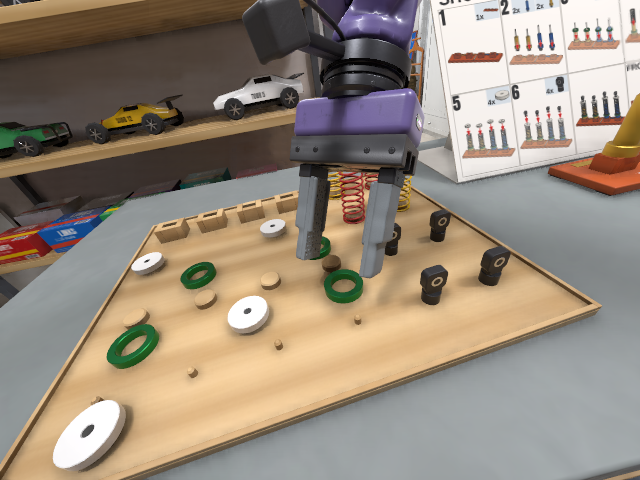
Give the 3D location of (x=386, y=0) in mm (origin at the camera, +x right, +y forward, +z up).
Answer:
(43, 157, 154)

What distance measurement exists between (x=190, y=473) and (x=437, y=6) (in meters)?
0.62

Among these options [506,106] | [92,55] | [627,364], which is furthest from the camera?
[92,55]

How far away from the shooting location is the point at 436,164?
0.48 meters

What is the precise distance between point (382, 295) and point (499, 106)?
0.40 m

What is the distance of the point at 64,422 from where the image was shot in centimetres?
18.0

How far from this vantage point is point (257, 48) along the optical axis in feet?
0.44

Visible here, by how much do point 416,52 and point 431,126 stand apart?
6.466 ft

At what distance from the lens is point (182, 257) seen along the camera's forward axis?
13.26 inches

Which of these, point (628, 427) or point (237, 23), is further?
point (237, 23)

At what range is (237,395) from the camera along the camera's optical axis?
0.582 ft

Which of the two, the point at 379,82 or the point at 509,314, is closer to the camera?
the point at 379,82

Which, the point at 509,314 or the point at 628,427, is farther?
the point at 509,314

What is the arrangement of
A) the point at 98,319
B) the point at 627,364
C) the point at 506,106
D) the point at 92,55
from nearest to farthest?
1. the point at 627,364
2. the point at 98,319
3. the point at 506,106
4. the point at 92,55

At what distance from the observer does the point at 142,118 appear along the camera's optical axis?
86.1 centimetres

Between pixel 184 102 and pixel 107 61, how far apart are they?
297 millimetres

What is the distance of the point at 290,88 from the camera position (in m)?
0.91

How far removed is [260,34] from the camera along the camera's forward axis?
12.5cm

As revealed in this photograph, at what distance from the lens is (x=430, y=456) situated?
142 mm

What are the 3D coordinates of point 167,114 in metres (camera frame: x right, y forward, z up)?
(-0.571, 0.913, 0.470)

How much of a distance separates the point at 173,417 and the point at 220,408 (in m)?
0.03

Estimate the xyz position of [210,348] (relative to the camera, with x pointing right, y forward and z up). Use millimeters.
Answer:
(-96, 213, -95)

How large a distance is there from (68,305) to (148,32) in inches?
45.24
